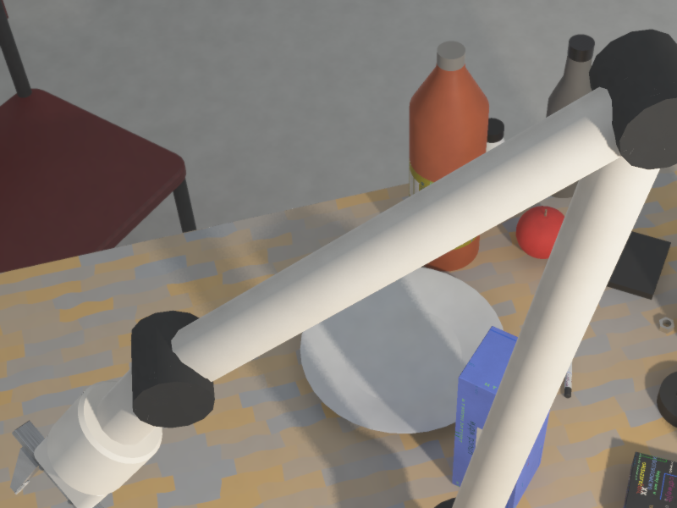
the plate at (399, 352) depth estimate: 129 centimeters
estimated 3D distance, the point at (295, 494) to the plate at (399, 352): 21 centimeters
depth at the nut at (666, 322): 130 centimeters
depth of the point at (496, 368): 103 centimeters
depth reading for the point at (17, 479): 87 centimeters
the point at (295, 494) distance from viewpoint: 118 centimeters
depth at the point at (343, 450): 121 centimeters
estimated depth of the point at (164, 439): 123 centimeters
